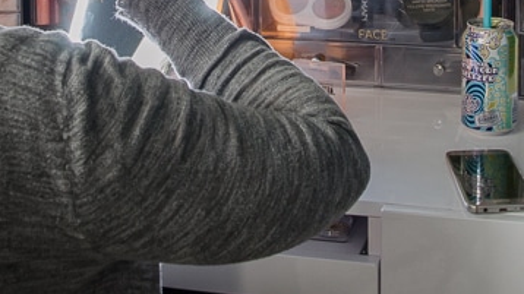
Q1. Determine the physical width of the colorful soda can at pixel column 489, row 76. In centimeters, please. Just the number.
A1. 6.0

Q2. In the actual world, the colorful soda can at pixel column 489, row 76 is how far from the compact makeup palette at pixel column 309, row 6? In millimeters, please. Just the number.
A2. 276

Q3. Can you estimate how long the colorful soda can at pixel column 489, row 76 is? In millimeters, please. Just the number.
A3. 123

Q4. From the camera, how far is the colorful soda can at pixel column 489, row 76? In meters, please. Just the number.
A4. 1.937

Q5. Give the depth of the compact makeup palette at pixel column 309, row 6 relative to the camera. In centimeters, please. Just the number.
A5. 214.1

